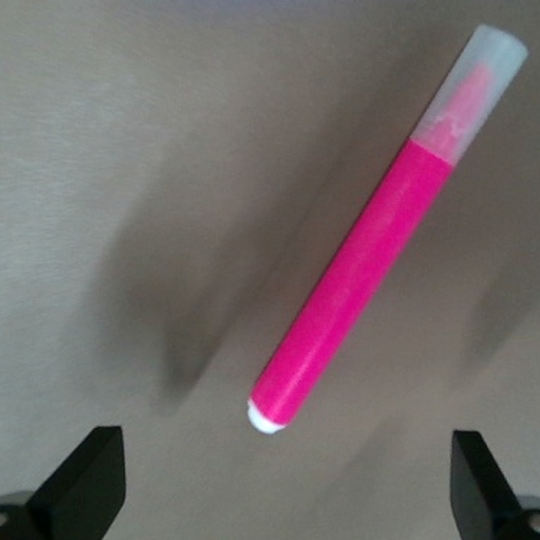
Query: Tell me the horizontal and vertical moves to align the end effector with the pink pen at 493,55. Measure in centimeters. Answer in JSON. Count right and down as positive.
Result: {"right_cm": 5.5, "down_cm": -11.0}
Query: Compute the depth of the pink pen at 493,55 in camera coordinates. Measure in centimeters. Answer in JSON.
Result: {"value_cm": 14.8}
